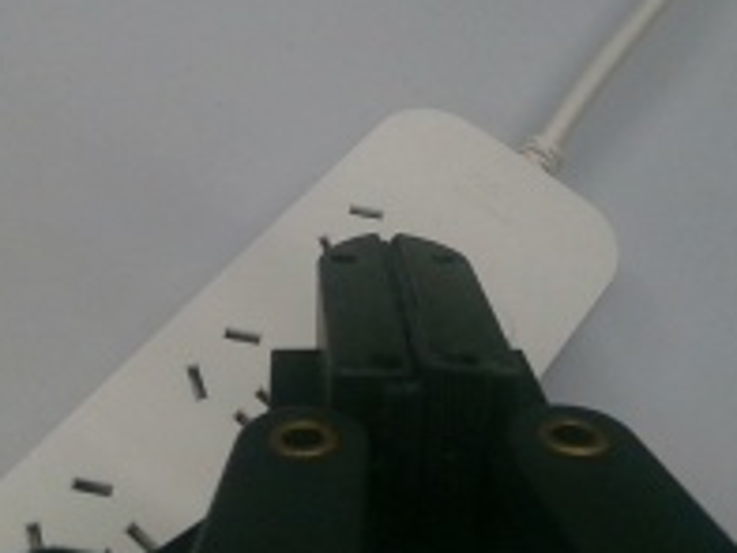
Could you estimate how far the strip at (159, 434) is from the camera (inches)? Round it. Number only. 6
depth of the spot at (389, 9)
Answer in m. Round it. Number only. 0.27
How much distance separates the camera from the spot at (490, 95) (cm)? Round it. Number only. 25
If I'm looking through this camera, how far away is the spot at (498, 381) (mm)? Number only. 80
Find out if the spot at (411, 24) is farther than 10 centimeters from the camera yes
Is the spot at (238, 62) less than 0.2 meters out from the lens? no
